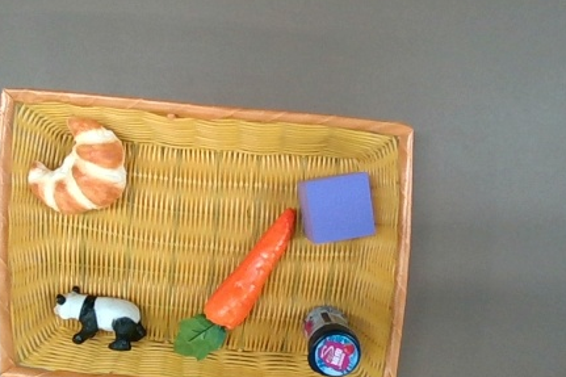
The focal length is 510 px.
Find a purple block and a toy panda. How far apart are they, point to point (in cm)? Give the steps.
Purple block: pixel (336, 205), depth ≈ 48.3 cm
Toy panda: pixel (100, 314), depth ≈ 52.4 cm
Difference in the image plane ≈ 26.1 cm
Depth difference = 52.4 − 48.3 = 4.1 cm
Straight-line distance = √(difference in the image plane² + depth difference²) = √(26.1² + 4.1²) = 26.4 cm
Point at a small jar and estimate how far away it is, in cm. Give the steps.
Pixel: (332, 343)
Edge pixels: (309, 344), (357, 337)
Span in pixels = √((357 − 309)² + (344 − 337)²) = 49 px
Actual span ≈ 4.5 cm
Distance = focal length × actual span ÷ span in pixels = 510 × 4.5 ÷ 49 = 46.8 cm
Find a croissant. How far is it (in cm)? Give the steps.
Pixel: (91, 179)
Edge pixels: (53, 208), (114, 134)
Span in pixels = √((114 − 53)² + (208 − 134)²) = 96 px
Actual span ≈ 9.6 cm
Distance = focal length × actual span ÷ span in pixels = 510 × 9.6 ÷ 96 = 51.0 cm
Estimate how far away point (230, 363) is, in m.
0.540
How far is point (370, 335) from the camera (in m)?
0.527
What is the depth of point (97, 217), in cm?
54.6
